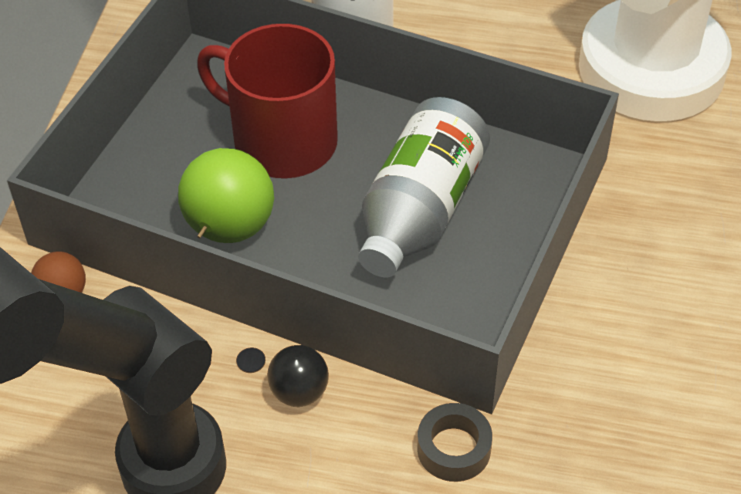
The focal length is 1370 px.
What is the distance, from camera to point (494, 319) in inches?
39.45

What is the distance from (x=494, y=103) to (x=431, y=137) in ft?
0.319

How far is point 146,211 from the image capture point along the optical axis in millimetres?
1069

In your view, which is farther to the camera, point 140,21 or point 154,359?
point 140,21

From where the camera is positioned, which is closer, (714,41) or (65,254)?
(65,254)

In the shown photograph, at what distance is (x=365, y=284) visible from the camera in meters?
1.023

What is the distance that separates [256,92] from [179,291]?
0.645ft

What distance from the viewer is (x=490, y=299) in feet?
3.323

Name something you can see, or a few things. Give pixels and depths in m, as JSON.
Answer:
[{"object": "mug", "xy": [279, 72], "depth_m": 1.109}]

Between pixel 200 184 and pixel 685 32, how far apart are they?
0.401m

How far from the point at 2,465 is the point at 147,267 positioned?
6.83 inches

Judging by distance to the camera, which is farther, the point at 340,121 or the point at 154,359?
the point at 340,121

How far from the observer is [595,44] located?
1.134 metres

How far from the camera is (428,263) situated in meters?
1.034

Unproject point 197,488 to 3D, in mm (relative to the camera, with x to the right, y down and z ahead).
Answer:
(-113, 157, 892)

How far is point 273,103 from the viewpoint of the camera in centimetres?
102.3

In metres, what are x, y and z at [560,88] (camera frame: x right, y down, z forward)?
(0.147, -0.122, 1.058)

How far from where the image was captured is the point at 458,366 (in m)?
0.927
